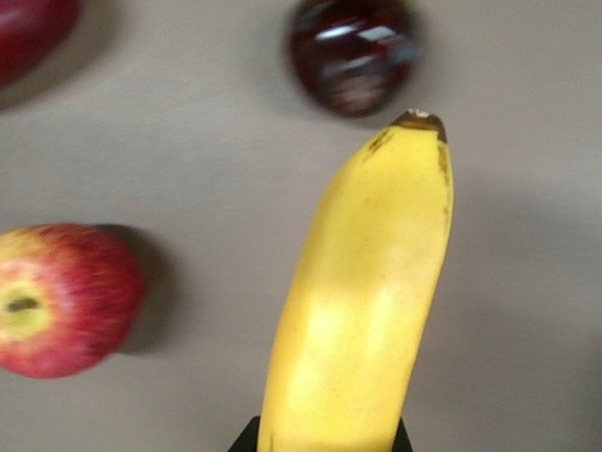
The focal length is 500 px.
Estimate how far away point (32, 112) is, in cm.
26.5
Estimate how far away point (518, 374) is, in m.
0.281
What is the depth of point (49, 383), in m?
0.292
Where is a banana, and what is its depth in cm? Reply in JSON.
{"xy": [359, 344], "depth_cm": 11.9}
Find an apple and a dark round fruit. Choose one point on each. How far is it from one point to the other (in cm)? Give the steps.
Apple: at (50, 299), depth: about 21.3 cm
Dark round fruit: at (354, 45), depth: about 20.7 cm
Gap across the image: about 17.1 cm
Depth gap = 21.3 - 20.7 = 0.6 cm
Straight-line distance = sqrt(gap across the image^2 + depth gap^2) = sqrt(17.1^2 + 0.6^2) = 17.1 cm
